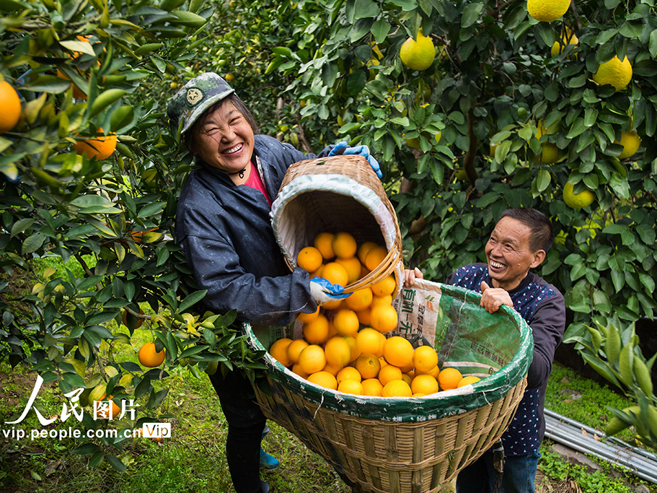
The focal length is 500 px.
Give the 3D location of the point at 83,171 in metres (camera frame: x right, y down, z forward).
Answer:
(-0.40, -0.12, 0.80)

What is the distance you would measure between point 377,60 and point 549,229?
1.05 metres

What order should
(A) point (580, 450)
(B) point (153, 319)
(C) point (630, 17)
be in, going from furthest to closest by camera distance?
(A) point (580, 450) > (C) point (630, 17) > (B) point (153, 319)

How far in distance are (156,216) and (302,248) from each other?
1.61ft

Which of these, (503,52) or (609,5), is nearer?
(609,5)

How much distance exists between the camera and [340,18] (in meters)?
1.73

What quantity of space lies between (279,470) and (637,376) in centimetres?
182

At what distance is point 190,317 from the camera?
49.6 inches

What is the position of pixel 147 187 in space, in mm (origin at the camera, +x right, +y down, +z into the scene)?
(-545, -178, 1485)

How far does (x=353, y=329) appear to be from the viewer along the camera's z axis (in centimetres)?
152

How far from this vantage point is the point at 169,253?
56.2 inches

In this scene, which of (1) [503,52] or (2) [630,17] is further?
(1) [503,52]

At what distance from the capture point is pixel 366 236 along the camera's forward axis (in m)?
1.80

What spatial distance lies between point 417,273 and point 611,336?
3.14ft

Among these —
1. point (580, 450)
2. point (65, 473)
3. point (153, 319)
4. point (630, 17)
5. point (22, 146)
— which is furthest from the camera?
point (580, 450)

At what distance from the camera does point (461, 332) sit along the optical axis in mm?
1588

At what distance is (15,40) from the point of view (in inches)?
34.8

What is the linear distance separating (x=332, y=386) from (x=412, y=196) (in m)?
1.38

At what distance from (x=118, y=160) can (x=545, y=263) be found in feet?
5.63

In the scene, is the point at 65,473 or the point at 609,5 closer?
the point at 609,5

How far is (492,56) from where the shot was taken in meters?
2.37

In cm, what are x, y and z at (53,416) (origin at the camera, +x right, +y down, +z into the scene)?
(-130, 80, 231)

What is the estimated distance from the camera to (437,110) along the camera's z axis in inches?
87.9
